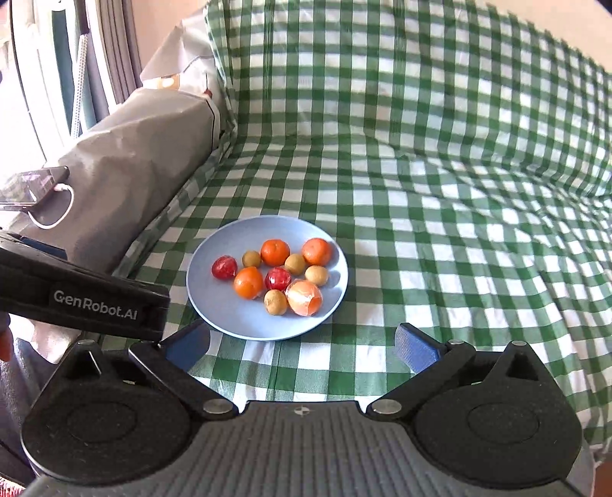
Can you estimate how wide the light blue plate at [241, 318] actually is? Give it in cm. Roughly 20 centimeters.
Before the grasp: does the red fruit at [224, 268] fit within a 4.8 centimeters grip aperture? Yes.
